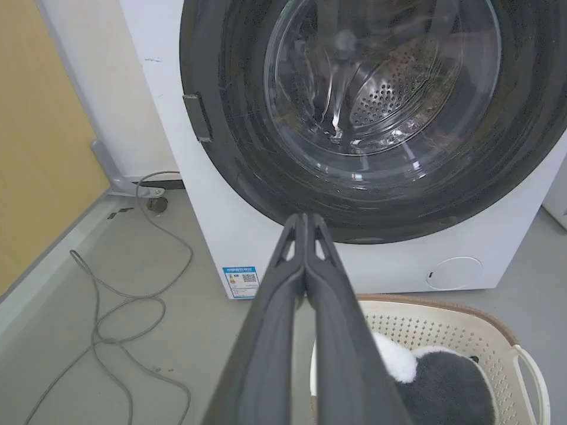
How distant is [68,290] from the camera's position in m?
0.841

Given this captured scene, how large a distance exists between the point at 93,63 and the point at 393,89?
3.006 ft

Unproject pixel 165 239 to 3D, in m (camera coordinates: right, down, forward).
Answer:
(-0.370, 0.084, 0.952)

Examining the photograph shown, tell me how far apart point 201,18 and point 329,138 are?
0.239m

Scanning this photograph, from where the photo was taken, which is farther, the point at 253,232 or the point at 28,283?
the point at 28,283

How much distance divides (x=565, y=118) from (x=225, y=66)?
431mm

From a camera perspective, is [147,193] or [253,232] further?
[147,193]

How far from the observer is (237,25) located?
32.2 cm

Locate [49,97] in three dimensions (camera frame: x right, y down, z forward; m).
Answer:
(-0.663, -0.328, 0.850)

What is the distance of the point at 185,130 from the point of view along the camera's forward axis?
0.425m

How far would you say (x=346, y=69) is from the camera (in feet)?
1.309

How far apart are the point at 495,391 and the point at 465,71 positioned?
1.547 feet

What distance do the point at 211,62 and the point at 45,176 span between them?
2.543 feet

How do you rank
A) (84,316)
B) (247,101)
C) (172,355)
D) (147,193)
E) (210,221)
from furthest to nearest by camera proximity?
(147,193)
(84,316)
(172,355)
(210,221)
(247,101)

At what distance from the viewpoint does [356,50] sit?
1.245 feet

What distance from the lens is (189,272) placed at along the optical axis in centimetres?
82.4

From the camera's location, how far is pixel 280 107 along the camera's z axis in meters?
0.424

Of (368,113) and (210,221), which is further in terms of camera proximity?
(210,221)

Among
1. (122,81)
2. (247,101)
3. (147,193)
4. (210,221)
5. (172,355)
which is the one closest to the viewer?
(247,101)

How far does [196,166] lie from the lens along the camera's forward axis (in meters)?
0.462

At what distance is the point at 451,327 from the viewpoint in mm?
470

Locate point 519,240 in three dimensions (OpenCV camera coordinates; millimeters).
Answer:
(449, 55, 507)

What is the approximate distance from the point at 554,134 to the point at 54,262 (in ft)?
3.966
